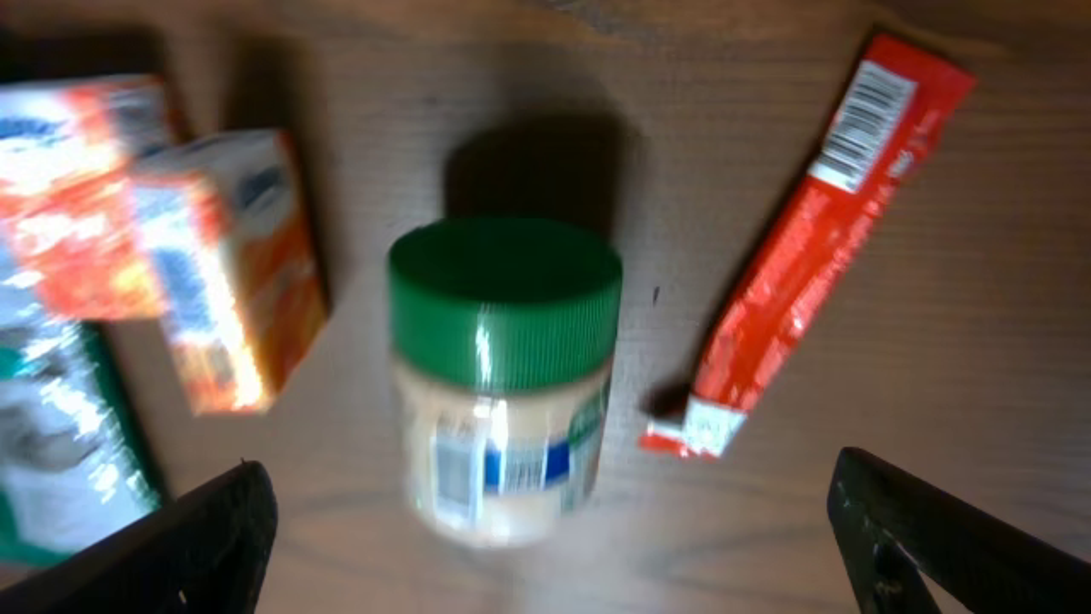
Prompt: Find the true width of the jar at (505, 282). Report lengths in centimeters. Roughly is fine. Reply in plain English.
Response: About 6 cm across.

Prompt: I'd like the real length of the jar at (505, 282), please. Report lengths in centimeters. Roughly is fine. Reply in plain English.
Response: Best guess, 10 cm.

Prompt: Estimate the camera's range to the jar at (505, 282). Report lengths in centimeters. Roughly is fine. Reply in plain English.
Response: Somewhere near 14 cm.

